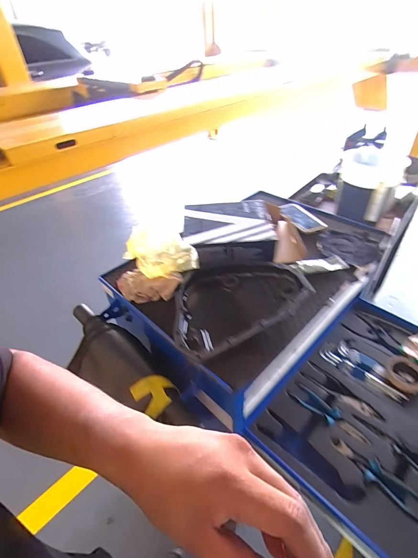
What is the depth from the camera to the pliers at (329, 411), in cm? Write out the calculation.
Opposite edges: (289, 392), (365, 444)
Actual size across the line of sight ≈ 22.1 cm
Size in the image = sqrt((365 - 289)^2 + (444 - 392)^2) = 92 px
Focal length ≈ 300 px
Distance = focal length * actual size / size in the image = 300 * 22.1 / 92 = 72.1 cm
